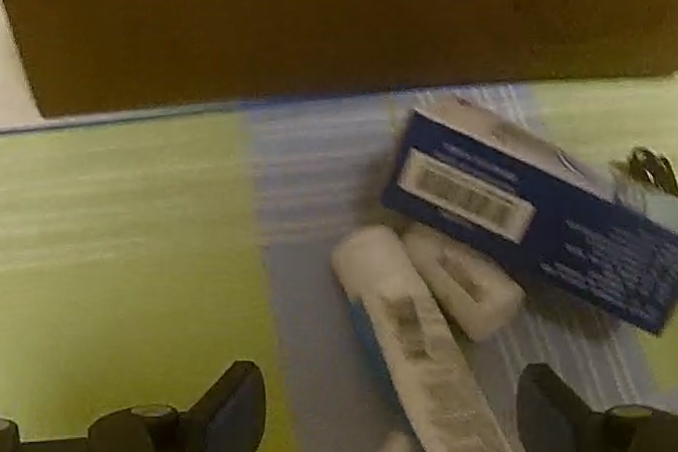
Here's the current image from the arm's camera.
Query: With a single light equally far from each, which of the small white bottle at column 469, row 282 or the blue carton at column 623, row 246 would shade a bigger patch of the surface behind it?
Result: The blue carton
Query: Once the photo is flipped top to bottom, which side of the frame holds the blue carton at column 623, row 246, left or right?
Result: Right
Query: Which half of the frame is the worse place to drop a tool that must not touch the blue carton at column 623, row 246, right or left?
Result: Right
